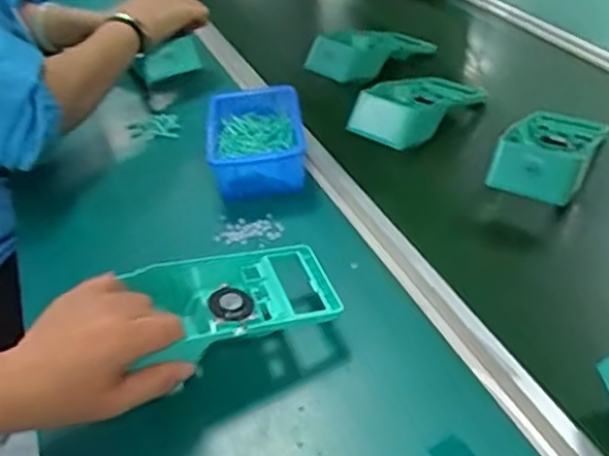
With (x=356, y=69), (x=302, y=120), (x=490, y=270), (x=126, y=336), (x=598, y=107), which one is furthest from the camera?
(x=598, y=107)

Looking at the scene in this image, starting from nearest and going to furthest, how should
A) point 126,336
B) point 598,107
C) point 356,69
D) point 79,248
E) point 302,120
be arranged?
point 126,336 < point 302,120 < point 79,248 < point 356,69 < point 598,107

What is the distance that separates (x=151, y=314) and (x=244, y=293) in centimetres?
8.3

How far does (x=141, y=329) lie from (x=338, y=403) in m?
0.146

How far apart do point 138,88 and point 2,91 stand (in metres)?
0.265

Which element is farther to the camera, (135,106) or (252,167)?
(135,106)

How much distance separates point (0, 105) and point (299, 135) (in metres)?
0.306

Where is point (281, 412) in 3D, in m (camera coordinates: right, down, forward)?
(-0.016, 0.129, 0.451)

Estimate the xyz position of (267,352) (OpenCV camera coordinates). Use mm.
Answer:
(-28, 95, 493)

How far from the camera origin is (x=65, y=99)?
731 mm

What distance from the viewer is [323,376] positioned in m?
0.473

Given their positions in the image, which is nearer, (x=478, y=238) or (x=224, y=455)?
(x=224, y=455)

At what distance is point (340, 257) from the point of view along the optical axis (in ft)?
1.858

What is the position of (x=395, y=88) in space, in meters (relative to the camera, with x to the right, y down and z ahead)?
(0.107, -0.164, 0.753)

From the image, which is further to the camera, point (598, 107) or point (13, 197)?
point (598, 107)

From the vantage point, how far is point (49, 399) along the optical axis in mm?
387

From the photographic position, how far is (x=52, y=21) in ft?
3.305

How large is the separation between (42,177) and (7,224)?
0.295 ft

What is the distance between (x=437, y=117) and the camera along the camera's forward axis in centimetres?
72.3

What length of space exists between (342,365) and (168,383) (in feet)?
0.421

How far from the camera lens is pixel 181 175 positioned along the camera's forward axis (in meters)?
0.702

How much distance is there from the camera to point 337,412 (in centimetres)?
44.6

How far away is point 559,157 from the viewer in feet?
1.995
